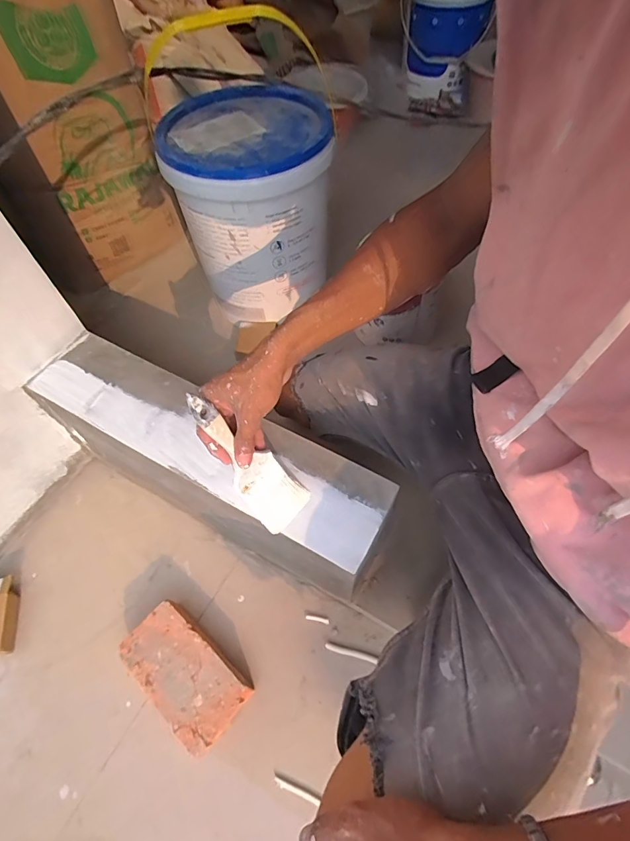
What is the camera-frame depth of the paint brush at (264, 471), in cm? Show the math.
Opposite edges: (186, 395), (299, 514)
Physical span across the view ~ 19.0 cm
Apparent span = sqrt((299 - 186)**2 + (514 - 395)**2) = 164 px
Focal length ~ 420 px
Distance from the camera = focal length * physical span / apparent span = 420 * 19.0 / 164 = 48.7 cm
